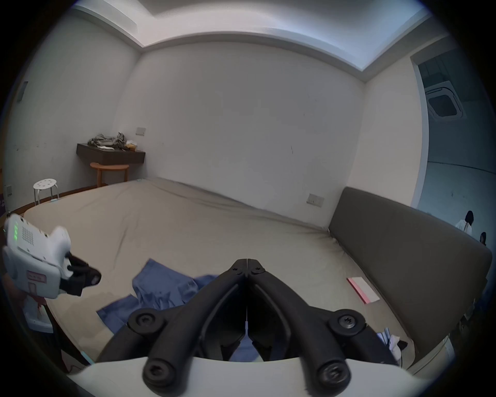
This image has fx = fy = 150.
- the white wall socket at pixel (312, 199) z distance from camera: 139.4 cm
